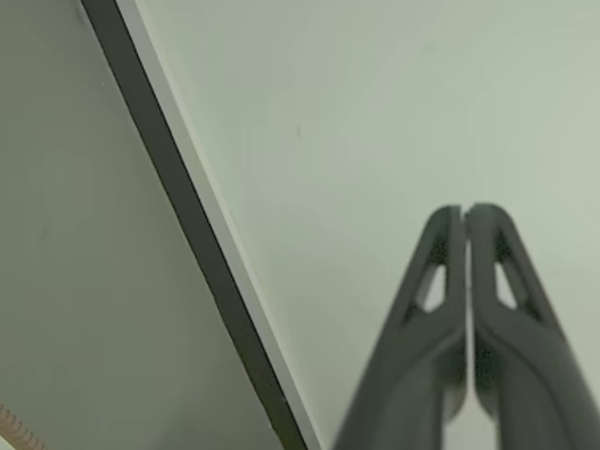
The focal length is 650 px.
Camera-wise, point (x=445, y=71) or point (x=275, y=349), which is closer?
Point (x=445, y=71)
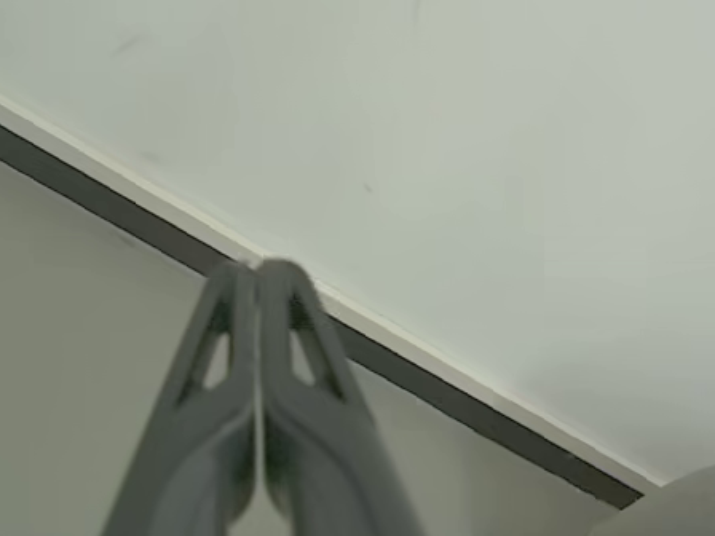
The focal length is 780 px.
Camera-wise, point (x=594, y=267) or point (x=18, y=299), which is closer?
Point (x=18, y=299)
